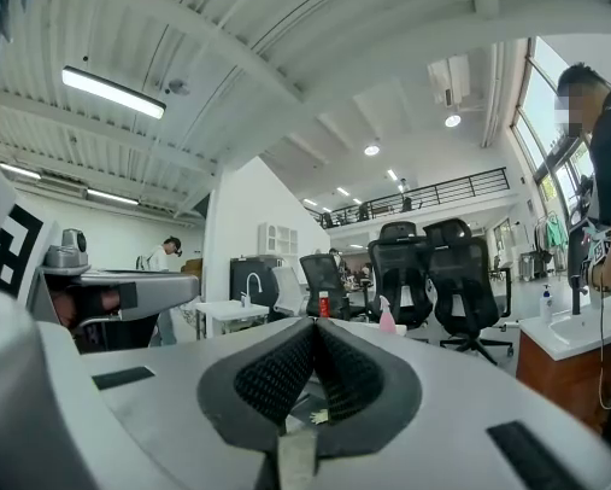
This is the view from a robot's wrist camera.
### How far is the spot at pixel (295, 159) from where the picture was taken?
A. 13.7 metres
B. 6.6 metres
B. 6.6 metres

### Please estimate how far the spot at pixel (191, 315) lies from the spot at pixel (281, 152).
A. 10.3 metres
B. 6.0 metres
B. 6.0 metres

### Along the viewing direction, how far away is the spot at pixel (239, 225)?
A. 9.9 metres
B. 5.7 metres
C. 1.9 metres
D. 3.3 metres
D. 3.3 metres

### Please tell me whether the spot at pixel (281, 152) or the spot at pixel (191, 315) is farther from the camera.
A. the spot at pixel (281, 152)
B. the spot at pixel (191, 315)
A. the spot at pixel (281, 152)

### Depth reading at the spot at pixel (224, 88)?
A. 1.9 metres
B. 1.4 metres
B. 1.4 metres

### The spot at pixel (391, 305) closer than the spot at pixel (469, 170)?
A. No
B. Yes
B. Yes

